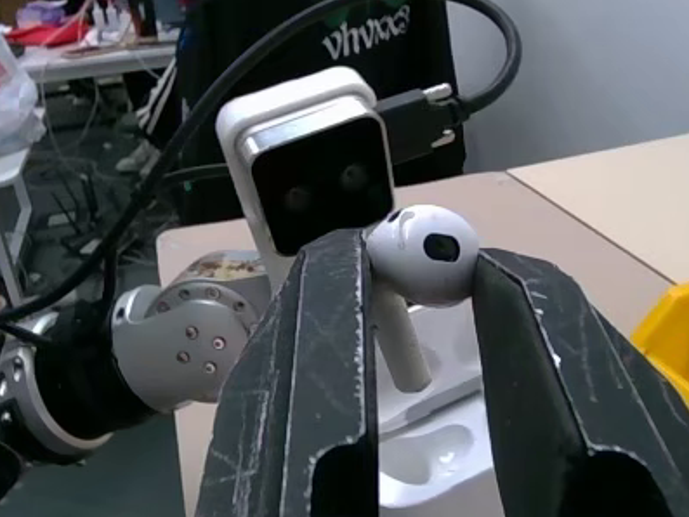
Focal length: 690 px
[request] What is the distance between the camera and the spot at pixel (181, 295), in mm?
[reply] 287 mm.
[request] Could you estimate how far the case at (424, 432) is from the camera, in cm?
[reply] 38.6 cm.
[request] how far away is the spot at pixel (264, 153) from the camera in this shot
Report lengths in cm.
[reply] 18.1 cm.
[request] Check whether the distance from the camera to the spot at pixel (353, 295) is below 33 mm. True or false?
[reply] False.
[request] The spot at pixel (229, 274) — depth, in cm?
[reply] 28.4 cm.
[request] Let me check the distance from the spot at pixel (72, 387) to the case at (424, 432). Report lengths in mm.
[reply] 187 mm.
